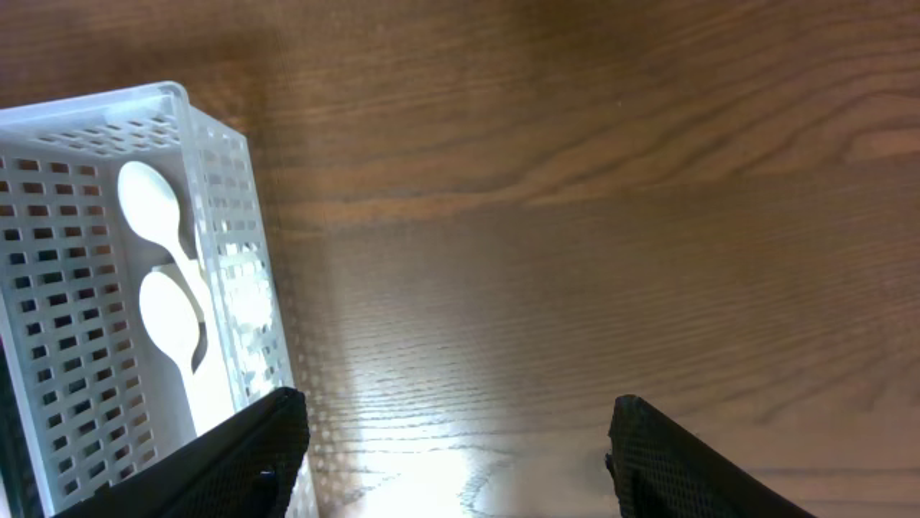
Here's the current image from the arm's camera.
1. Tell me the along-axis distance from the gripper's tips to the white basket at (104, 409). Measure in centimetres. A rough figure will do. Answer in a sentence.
Counting only the direction the gripper points, the white basket at (104, 409) is ahead of the jaw tips by 16cm.
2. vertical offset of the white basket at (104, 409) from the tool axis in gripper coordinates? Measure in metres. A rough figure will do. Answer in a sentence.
The up/down move of the end effector in its own frame that lines it up with the white basket at (104, 409) is 0.14m down.
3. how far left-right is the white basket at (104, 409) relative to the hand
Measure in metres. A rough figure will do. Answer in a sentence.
With respect to the gripper tips, the lateral displacement of the white basket at (104, 409) is 0.23m to the left.
